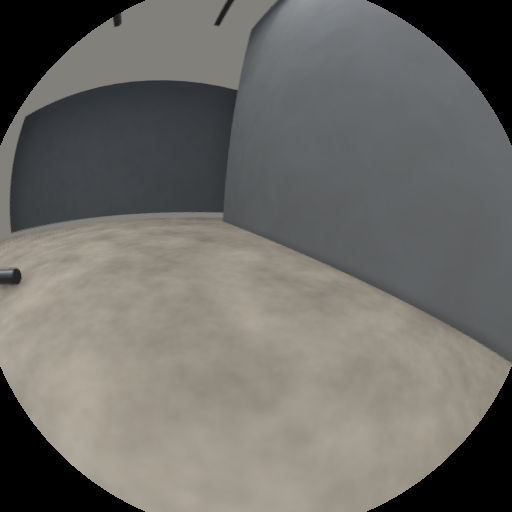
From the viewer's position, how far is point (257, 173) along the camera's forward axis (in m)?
1.169

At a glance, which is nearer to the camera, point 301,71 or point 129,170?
point 301,71

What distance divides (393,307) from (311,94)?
1.048 m

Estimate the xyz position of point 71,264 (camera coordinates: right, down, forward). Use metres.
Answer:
(-0.741, 0.034, 0.378)

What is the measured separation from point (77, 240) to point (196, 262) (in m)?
1.072

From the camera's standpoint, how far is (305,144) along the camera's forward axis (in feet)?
2.307

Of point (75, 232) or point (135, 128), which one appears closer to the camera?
point (75, 232)

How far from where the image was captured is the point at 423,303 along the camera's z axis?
30.8 cm

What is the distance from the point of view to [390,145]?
34.5 centimetres

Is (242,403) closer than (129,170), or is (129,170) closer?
(242,403)

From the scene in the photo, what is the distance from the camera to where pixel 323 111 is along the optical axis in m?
0.549

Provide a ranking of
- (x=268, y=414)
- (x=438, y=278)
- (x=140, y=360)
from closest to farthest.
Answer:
(x=268, y=414), (x=140, y=360), (x=438, y=278)

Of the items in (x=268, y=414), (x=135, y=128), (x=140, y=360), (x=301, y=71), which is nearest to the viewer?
(x=268, y=414)

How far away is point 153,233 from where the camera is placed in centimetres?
102.7

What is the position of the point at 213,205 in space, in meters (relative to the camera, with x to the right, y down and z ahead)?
(-1.075, -1.278, 4.030)

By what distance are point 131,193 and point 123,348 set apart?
4.219 metres

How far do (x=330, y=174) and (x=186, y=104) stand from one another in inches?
181.62

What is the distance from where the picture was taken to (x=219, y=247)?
2.617 feet

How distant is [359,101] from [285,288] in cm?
79.1

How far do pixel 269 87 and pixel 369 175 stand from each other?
47.86 inches

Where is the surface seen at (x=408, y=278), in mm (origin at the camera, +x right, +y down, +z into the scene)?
(469, 69, 363)

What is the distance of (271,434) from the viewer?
102mm

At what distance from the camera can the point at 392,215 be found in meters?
0.402
